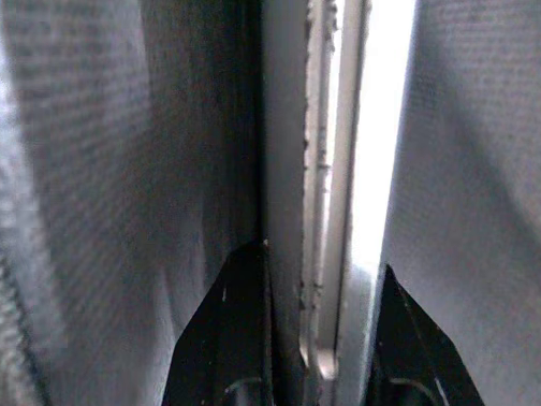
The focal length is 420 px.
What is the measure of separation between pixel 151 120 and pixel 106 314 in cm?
3.2

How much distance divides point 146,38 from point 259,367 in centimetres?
5.3

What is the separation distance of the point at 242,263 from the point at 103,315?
2.5 cm

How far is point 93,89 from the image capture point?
56mm

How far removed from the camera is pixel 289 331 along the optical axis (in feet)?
0.218

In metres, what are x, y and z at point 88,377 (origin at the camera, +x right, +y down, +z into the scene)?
(-0.028, 0.026, 0.063)

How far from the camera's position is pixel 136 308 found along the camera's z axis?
0.075 meters

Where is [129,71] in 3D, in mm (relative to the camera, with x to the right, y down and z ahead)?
(-21, -19, 62)

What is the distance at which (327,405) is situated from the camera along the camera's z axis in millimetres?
63

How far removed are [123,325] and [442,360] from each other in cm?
5.1

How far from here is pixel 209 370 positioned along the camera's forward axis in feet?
0.201

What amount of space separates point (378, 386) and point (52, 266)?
0.048 metres

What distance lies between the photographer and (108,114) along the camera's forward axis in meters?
0.059

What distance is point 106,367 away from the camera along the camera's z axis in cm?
6.7

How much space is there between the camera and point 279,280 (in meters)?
0.070

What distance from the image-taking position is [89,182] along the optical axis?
2.26 inches

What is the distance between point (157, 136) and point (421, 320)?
2.12 inches

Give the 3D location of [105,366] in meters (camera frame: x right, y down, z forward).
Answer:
(-0.026, 0.026, 0.067)
